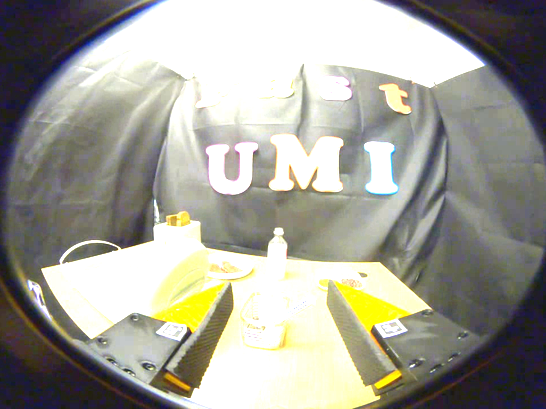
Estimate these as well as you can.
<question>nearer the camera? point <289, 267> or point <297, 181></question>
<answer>point <289, 267></answer>
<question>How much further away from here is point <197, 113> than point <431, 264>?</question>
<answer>34.5 cm</answer>
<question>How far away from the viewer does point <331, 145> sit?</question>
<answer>87.8 cm</answer>
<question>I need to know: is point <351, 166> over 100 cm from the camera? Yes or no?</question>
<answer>no</answer>
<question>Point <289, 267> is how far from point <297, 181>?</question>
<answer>48.4 cm</answer>
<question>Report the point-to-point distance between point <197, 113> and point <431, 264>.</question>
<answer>175.6 cm</answer>
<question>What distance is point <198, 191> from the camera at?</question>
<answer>101.5 cm</answer>
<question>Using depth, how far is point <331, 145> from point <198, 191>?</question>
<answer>78.4 cm</answer>
